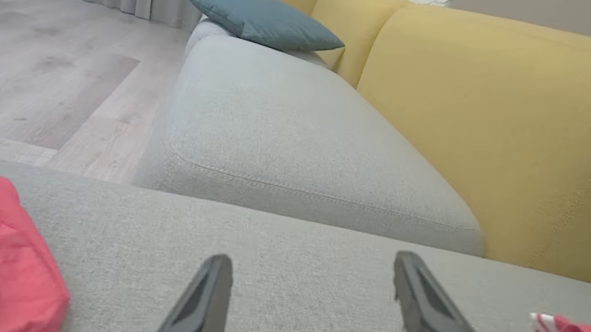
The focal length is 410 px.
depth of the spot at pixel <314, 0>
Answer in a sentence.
The spot at pixel <314, 0> appears at a camera distance of 272.6 centimeters.
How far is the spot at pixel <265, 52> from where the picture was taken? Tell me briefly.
The spot at pixel <265, 52> sits 137.1 centimeters from the camera.
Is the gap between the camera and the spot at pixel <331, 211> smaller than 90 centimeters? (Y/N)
Y
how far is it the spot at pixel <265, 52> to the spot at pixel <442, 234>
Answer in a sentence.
A straight line from the spot at pixel <265, 52> to the spot at pixel <442, 234> would be 92.3 centimeters long.
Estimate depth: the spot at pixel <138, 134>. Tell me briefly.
The depth of the spot at pixel <138, 134> is 139.9 centimeters.
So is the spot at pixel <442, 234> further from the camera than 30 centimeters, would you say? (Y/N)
Y
